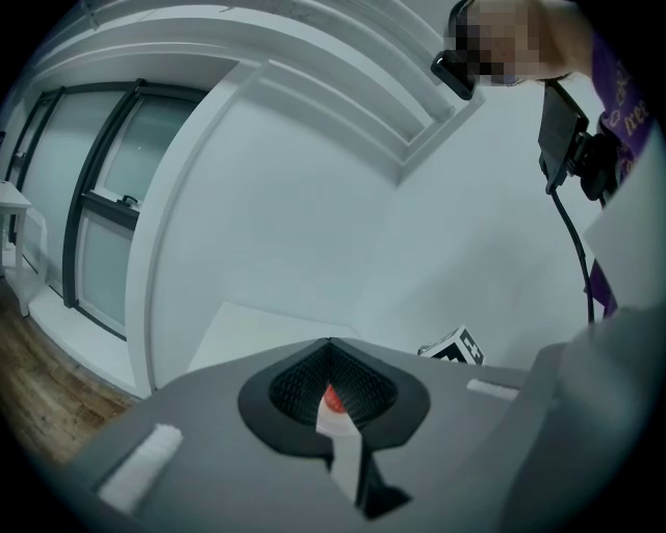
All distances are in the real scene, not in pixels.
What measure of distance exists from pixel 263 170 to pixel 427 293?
0.761m

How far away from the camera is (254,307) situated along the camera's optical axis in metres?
0.593

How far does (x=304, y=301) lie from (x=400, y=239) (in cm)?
51.9

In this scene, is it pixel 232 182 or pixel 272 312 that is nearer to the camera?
pixel 232 182

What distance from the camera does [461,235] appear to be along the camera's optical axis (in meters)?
0.444

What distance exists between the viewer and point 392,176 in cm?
76.3

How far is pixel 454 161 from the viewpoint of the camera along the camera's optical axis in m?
0.515

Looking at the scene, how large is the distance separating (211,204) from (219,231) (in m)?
0.106

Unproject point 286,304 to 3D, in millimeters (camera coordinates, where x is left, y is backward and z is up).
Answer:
(191, -648, -171)

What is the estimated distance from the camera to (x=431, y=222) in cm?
56.5

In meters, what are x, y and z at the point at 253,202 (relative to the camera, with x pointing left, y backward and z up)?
(0.295, -0.537, 0.236)

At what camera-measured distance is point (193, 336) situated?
0.499 m

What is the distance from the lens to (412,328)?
0.502m

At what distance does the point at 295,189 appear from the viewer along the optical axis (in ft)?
1.930

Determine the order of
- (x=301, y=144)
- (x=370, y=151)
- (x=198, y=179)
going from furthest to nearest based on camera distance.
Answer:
(x=370, y=151), (x=301, y=144), (x=198, y=179)

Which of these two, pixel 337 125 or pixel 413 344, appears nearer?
pixel 413 344

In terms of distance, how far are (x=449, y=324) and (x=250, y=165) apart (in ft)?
2.910
